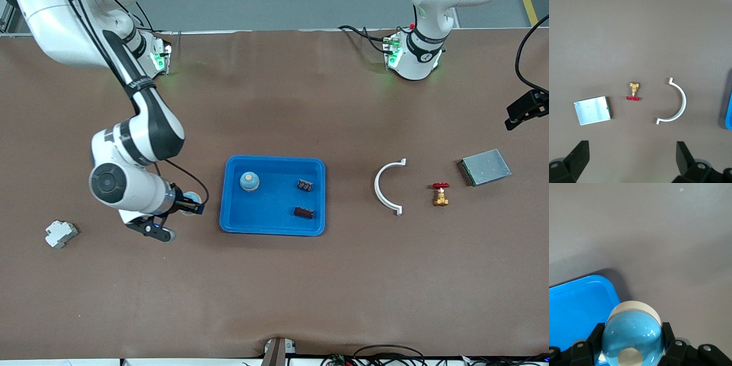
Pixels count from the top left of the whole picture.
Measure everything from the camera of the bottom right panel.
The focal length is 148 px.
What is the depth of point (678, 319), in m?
0.332
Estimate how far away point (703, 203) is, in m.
0.255
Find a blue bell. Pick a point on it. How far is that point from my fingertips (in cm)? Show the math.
Where the fingertips would meet: pixel (633, 328), depth ≈ 16.4 cm
Blue bell: pixel (632, 335), depth ≈ 12.2 cm
Ahead = object depth − fingertip depth = 12.2 − 16.4 = -4.2 cm
Right of the fingertips ≈ 0.2 cm
Down from the fingertips ≈ -0.9 cm
Distance = √(ahead² + right² + down²) = √((-4.2)² + 0.2² + (-0.9)²) = 4.3 cm
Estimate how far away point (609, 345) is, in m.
0.125
